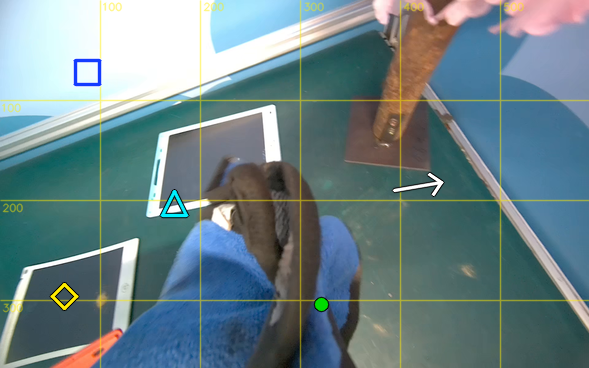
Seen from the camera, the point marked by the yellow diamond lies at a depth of 15.3 inches.
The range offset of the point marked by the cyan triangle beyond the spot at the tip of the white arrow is 2.9 inches.
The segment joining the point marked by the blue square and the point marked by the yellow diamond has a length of 15.9 inches.
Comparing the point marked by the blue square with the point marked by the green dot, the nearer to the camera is the point marked by the green dot.
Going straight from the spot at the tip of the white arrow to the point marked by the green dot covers 14.3 inches.
